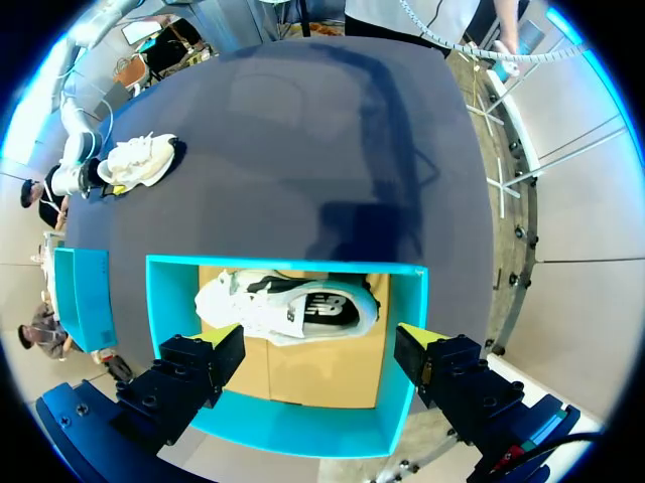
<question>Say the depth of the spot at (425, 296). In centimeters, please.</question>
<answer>It's about 20.7 centimeters away.</answer>
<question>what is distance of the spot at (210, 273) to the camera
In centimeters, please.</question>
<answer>Around 36.6 centimeters.</answer>
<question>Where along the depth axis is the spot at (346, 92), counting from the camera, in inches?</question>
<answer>It's about 14.8 inches away.</answer>
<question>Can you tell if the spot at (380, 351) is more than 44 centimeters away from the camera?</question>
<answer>no</answer>
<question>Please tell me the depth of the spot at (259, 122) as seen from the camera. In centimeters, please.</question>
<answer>38.4 centimeters or so.</answer>
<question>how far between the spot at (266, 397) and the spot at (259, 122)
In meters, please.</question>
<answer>My estimate is 0.572 meters.</answer>
